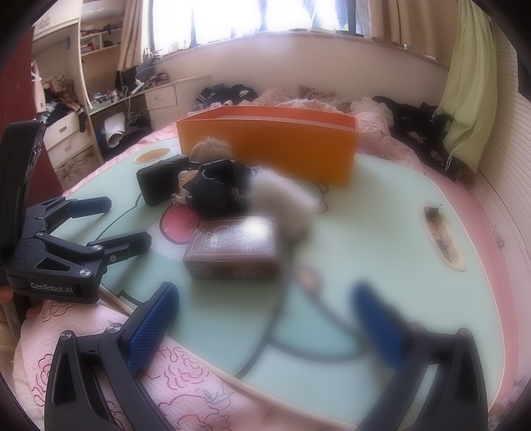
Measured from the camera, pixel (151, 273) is 0.126 m away.
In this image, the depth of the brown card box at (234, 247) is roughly 0.118 m.
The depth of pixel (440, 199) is 0.207 m.
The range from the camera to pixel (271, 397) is 0.070 m.
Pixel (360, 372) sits 0.077 m from the camera.
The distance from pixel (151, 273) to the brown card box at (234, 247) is 0.066 m.
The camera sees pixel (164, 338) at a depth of 0.087 m.
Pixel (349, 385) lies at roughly 0.072 m from the camera.
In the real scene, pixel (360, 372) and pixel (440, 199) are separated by 0.258 m, point to point.
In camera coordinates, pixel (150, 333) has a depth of 0.070 m.
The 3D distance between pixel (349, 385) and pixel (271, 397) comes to 0.039 m.
